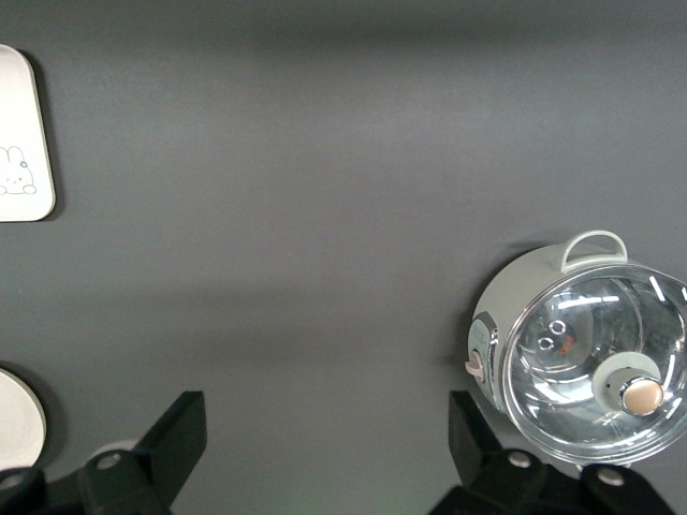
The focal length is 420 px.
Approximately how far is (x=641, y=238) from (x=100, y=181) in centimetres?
74.6

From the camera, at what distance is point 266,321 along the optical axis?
1.963ft

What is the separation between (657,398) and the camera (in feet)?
1.342

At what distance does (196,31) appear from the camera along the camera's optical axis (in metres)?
0.522

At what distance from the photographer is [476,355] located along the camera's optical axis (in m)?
0.523

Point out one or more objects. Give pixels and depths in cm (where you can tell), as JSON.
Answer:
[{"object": "glass lid", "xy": [586, 365]}, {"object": "round cream plate", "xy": [16, 418], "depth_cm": 62.5}, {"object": "cream-pink rectangular tray", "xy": [20, 140], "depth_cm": 54.7}]

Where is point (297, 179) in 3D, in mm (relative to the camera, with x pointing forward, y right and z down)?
(557, -65, -106)

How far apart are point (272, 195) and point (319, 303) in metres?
0.163

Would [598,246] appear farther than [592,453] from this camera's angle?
Yes

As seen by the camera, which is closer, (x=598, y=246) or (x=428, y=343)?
(x=598, y=246)

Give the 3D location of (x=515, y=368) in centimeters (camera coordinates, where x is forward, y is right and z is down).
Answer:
(49.7, 20.4, 13.2)

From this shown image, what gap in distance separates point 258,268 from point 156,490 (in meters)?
0.474

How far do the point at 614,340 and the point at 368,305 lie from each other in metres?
0.322

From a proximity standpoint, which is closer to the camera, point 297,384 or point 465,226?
point 465,226

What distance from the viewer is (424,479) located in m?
0.649

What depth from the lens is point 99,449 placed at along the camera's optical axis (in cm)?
64.5

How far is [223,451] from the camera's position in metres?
0.643

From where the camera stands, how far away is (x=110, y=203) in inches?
22.30
